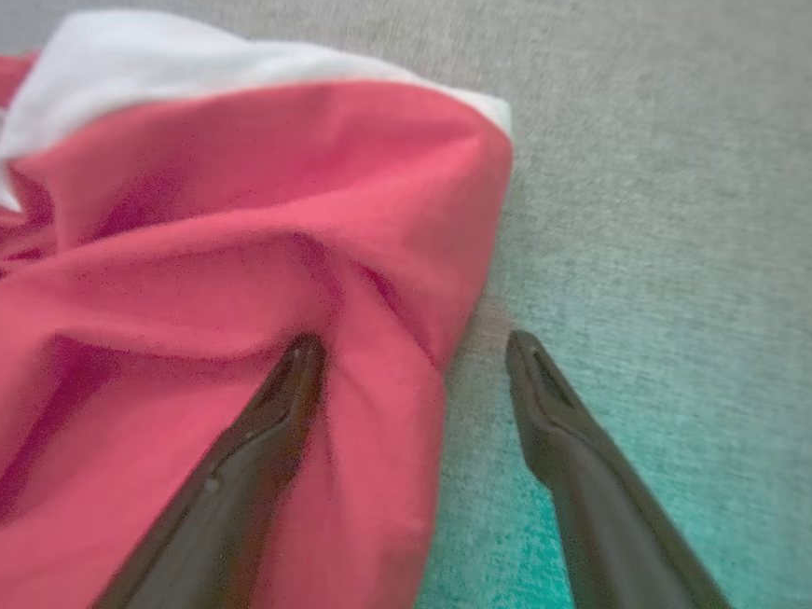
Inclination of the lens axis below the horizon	70 deg
